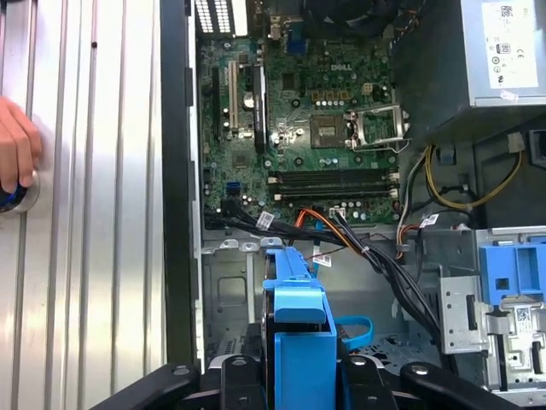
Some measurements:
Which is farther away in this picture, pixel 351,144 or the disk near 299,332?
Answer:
pixel 351,144
